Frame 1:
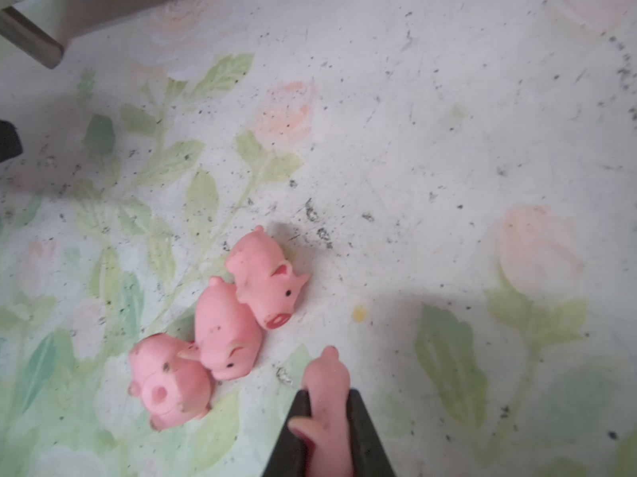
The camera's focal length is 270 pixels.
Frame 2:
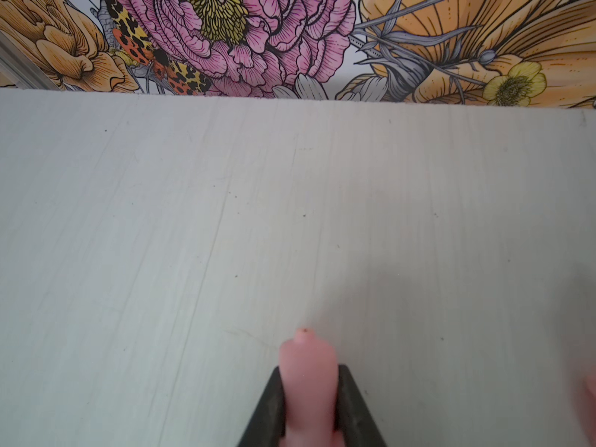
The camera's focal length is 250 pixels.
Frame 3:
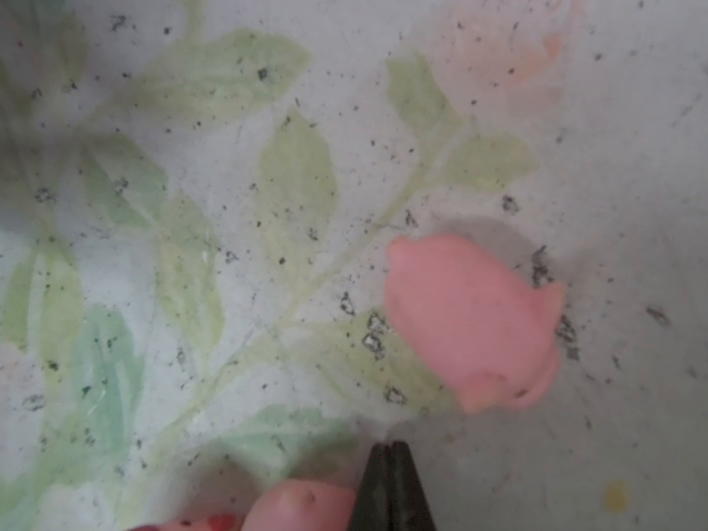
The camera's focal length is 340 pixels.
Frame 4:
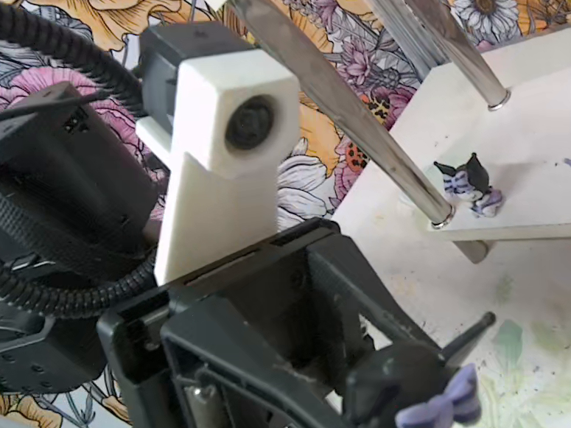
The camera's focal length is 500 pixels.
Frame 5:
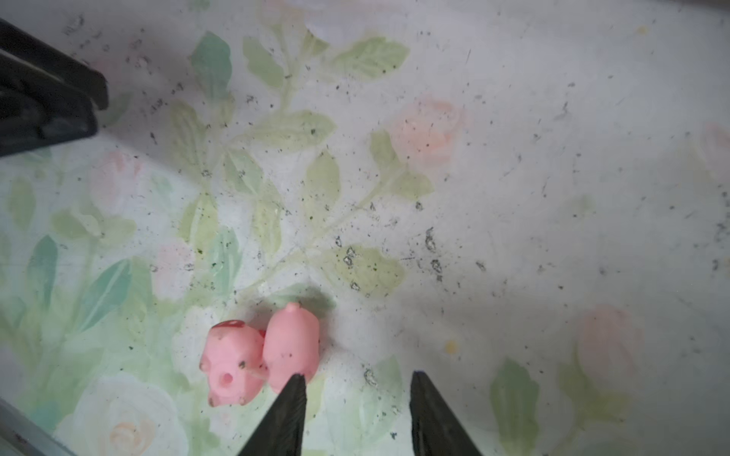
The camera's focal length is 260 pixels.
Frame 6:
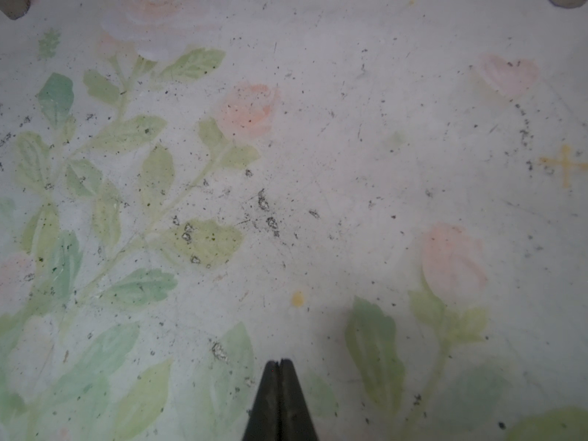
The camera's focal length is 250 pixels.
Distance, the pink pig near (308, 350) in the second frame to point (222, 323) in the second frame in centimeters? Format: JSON {"answer_cm": 4.9}
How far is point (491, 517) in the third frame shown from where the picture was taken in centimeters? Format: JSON {"answer_cm": 9.1}
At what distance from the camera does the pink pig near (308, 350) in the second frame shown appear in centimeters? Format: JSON {"answer_cm": 8.3}
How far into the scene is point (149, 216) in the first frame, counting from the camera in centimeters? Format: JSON {"answer_cm": 19.4}
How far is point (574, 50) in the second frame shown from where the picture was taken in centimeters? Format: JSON {"answer_cm": 24.3}
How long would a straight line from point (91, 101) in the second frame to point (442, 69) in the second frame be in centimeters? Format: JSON {"answer_cm": 34.9}
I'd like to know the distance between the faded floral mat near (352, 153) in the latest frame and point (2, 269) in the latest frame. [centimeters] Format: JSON {"answer_cm": 24.6}
